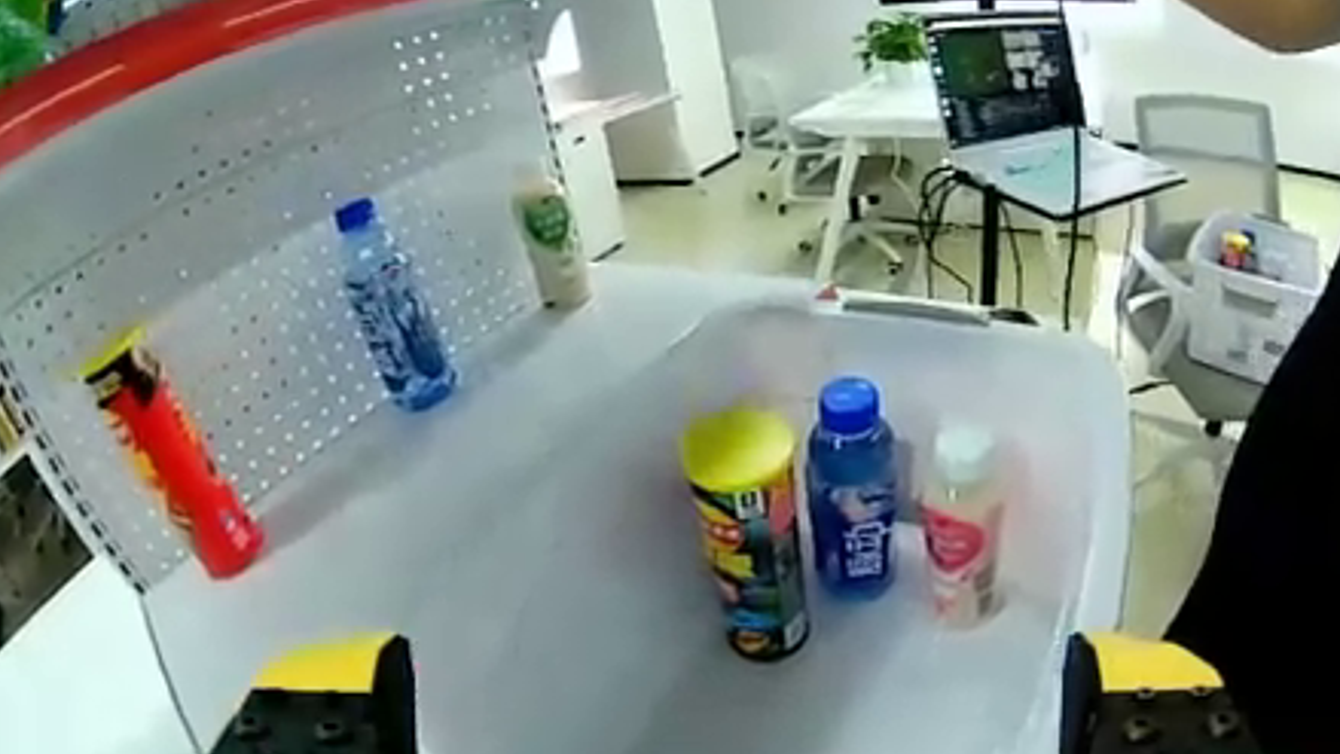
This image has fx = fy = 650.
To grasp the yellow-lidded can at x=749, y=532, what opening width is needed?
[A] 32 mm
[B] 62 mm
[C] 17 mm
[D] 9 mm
B
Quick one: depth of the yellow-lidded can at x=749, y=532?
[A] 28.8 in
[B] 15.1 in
B
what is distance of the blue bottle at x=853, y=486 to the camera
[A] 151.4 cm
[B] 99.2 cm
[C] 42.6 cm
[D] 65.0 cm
C
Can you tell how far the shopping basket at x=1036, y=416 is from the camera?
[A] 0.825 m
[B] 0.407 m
B
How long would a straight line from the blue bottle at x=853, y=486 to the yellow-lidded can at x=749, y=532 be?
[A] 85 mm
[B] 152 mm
A
